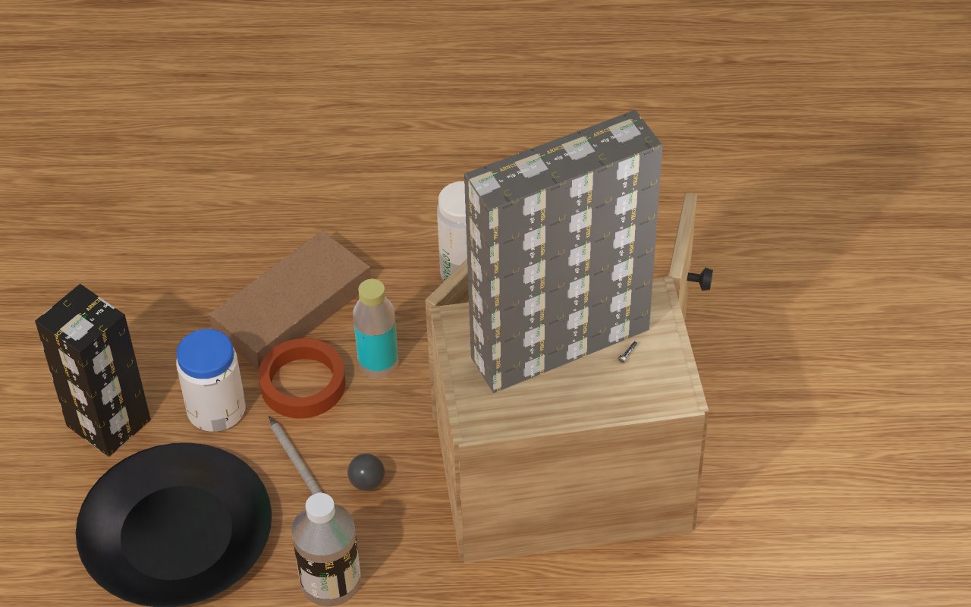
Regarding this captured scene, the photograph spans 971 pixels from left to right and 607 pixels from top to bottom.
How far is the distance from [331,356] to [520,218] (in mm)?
547

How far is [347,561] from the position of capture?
85.25 inches

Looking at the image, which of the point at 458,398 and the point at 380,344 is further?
the point at 380,344

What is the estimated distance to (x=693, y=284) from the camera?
2.50 meters

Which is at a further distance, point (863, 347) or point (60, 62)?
point (60, 62)

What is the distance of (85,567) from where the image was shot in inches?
87.59

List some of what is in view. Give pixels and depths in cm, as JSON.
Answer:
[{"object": "bolt", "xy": [627, 352], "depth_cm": 214.0}, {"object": "bottle", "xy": [326, 551], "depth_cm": 213.4}]

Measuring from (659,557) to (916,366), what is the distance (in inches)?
16.36

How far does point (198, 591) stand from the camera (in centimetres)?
221.1

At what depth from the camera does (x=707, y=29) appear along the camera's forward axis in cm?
278.9

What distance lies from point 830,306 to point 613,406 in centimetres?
47.9

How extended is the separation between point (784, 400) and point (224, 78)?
0.90 meters

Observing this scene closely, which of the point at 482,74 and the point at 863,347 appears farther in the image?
the point at 482,74

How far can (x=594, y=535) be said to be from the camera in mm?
2242

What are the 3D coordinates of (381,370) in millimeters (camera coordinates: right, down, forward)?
(-123, 80, 2402)

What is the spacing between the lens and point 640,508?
2.21 m

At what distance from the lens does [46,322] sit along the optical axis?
222.0cm

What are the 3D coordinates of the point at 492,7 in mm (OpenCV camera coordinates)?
(10, -415, 2825)
